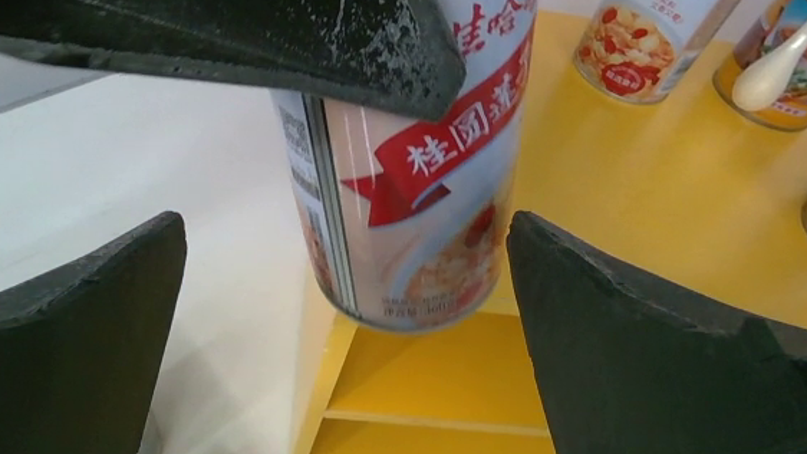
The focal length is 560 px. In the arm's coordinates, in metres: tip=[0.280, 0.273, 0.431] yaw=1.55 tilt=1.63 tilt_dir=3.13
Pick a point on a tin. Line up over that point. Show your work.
Tin: at (784, 16)
Where the gripper would land: (346, 222)
Gap right in the image ≈ 0.259 m
Gap up in the image ≈ 0.189 m
Image right, in the arm's axes = (cos(yaw), sin(yaw)) = (cos(1.55), sin(1.55)) = (0.021, 1.000)
Image up, in the arm's axes = (-sin(yaw), cos(yaw)) = (-1.000, 0.021)
Move = gap right × image right + gap up × image up = 0.259 × (0.021, 1.000) + 0.189 × (-1.000, 0.021) = (-0.184, 0.263) m
Target = tip + move = (0.280, 0.273) + (-0.184, 0.263) = (0.096, 0.536) m
Distance to move = √((-0.184)² + 0.263²) = 0.321 m
Lined up before moving (within 0.02 m)? 0.321 ≥ 0.02, so no
